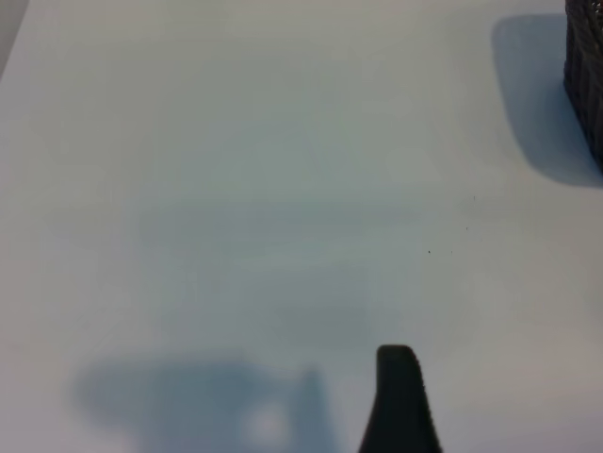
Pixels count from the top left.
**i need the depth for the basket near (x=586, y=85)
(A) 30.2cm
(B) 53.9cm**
A

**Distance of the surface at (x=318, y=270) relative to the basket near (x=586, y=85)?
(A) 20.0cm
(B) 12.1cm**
A

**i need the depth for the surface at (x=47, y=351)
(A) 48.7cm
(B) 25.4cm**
B

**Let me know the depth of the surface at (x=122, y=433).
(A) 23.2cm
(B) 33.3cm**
A

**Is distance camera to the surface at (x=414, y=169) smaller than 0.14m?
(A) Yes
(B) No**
B

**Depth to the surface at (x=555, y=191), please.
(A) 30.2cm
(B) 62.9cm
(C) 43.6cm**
A

